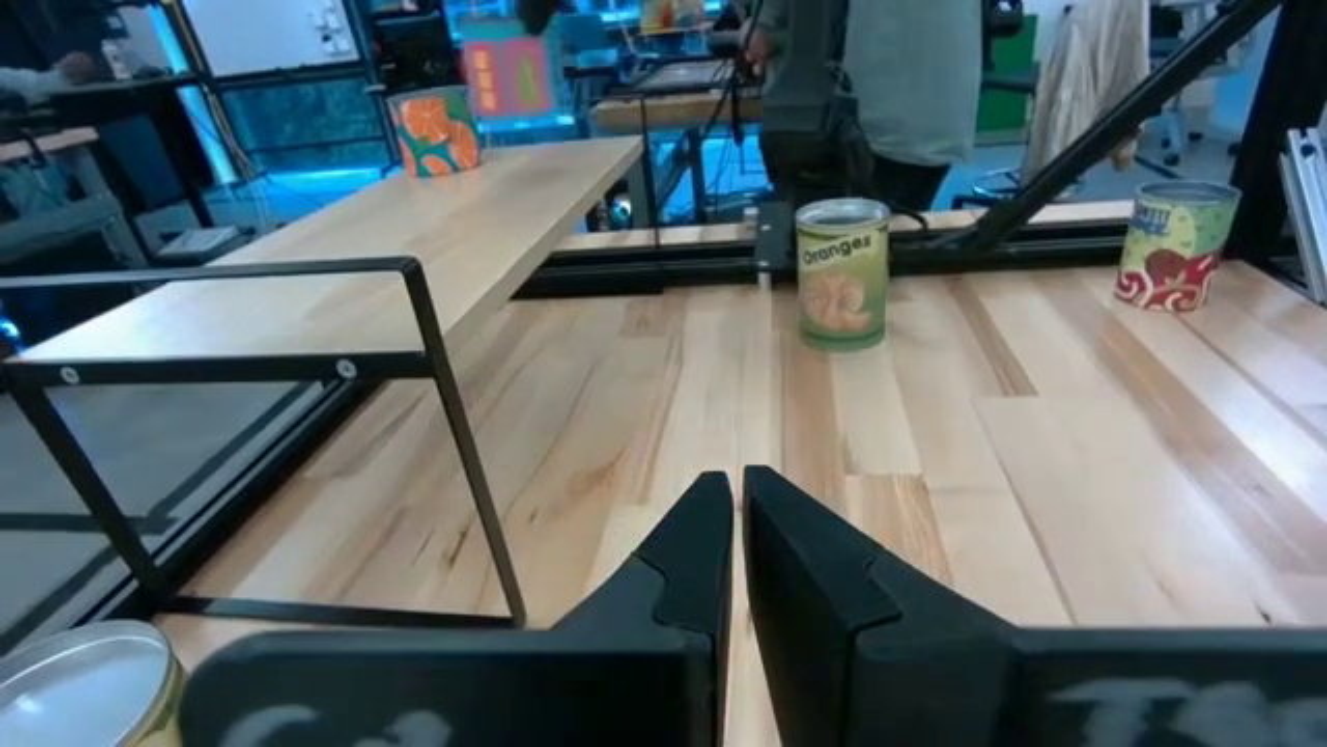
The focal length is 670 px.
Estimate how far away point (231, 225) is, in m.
3.423
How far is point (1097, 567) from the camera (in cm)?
31.0
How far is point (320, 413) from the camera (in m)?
0.483
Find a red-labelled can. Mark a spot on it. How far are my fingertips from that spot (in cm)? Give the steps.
Where the fingertips would meet: at (732, 497), depth ~ 11.0 cm
Red-labelled can: at (1176, 241), depth ~ 48.9 cm
Ahead = object depth - fingertip depth = 48.9 - 11.0 = 37.9 cm
Right of the fingertips ~ 36.3 cm
Down from the fingertips ~ -12.1 cm
Straight-line distance = sqrt(ahead**2 + right**2 + down**2) = sqrt(37.9**2 + 36.3**2 + (-12.1)**2) = 53.9 cm
